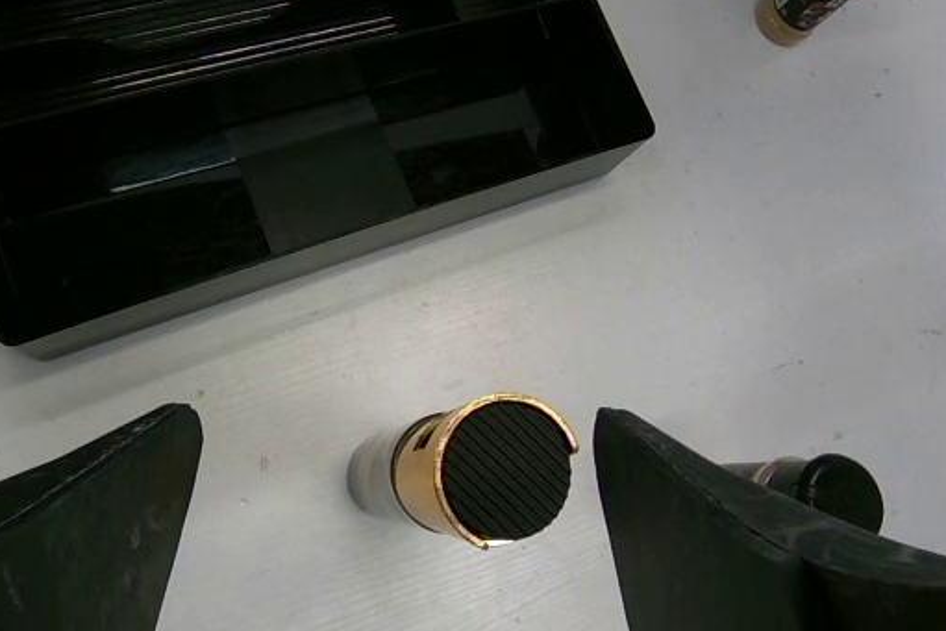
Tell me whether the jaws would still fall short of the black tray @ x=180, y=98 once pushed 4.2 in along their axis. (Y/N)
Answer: Y
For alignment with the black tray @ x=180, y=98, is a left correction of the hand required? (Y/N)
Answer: Y
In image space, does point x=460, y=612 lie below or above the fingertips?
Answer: below
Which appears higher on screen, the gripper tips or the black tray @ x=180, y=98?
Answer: the black tray @ x=180, y=98
